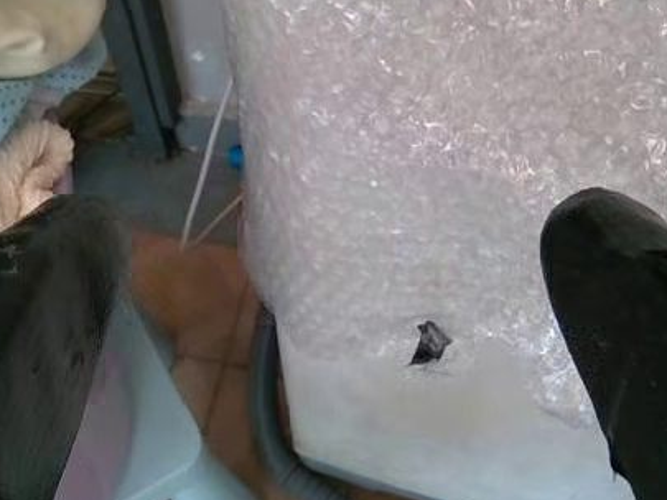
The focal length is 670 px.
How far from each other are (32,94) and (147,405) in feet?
1.115

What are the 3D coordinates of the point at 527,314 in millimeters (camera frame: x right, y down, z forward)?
(87, 29, 312)

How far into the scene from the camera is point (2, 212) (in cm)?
28.3

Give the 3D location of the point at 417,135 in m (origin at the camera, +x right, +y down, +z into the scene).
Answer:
(0.032, -0.045, 0.259)

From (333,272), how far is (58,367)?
0.817ft

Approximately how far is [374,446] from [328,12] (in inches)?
20.86

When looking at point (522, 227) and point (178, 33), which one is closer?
point (522, 227)

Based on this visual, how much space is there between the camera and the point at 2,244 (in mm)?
75

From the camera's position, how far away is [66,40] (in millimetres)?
311

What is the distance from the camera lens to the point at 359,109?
0.843ft

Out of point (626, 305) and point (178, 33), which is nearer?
point (626, 305)

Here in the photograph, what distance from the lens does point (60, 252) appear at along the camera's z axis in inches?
3.02

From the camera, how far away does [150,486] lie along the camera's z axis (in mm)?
549

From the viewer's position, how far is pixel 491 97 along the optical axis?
0.241 metres

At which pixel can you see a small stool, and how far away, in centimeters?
(175, 489), 58.1 centimeters

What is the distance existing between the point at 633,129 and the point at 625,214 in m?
0.162

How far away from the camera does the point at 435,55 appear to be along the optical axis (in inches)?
9.19

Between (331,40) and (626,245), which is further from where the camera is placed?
(331,40)
